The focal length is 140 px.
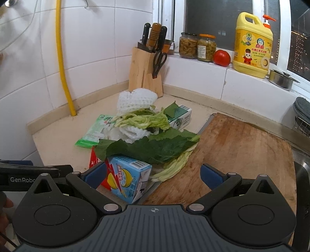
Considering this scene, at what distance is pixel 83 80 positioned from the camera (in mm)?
503

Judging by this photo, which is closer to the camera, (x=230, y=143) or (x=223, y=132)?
(x=230, y=143)

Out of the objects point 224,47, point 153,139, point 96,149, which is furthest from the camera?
point 224,47

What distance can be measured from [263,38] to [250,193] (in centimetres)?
52.8

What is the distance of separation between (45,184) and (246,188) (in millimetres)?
130

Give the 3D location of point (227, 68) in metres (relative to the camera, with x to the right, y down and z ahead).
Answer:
(0.264, -0.230, 0.446)

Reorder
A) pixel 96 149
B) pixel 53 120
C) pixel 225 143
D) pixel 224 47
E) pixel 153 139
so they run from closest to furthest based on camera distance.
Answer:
pixel 96 149
pixel 153 139
pixel 225 143
pixel 53 120
pixel 224 47

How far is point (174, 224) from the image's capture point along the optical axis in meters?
0.047

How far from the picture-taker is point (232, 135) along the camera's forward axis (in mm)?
358

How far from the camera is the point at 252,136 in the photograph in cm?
35.3

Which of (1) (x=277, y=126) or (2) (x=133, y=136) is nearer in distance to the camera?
(2) (x=133, y=136)

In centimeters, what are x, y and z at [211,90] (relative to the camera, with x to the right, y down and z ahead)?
(22.0, -16.4, 52.5)

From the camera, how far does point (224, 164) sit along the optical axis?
0.907ft

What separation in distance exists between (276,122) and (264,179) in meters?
0.498

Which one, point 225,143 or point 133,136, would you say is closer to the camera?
point 133,136

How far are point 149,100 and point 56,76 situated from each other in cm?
37.1

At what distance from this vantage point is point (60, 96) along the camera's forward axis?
449 mm

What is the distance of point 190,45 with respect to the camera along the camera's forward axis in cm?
51.0

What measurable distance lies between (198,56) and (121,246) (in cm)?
62.4

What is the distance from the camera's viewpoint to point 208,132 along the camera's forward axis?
36.8 cm

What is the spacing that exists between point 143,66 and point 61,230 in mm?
566

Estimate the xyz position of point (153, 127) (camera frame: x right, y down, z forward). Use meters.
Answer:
(-0.005, -0.010, 0.334)

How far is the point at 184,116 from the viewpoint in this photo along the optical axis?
1.299 ft
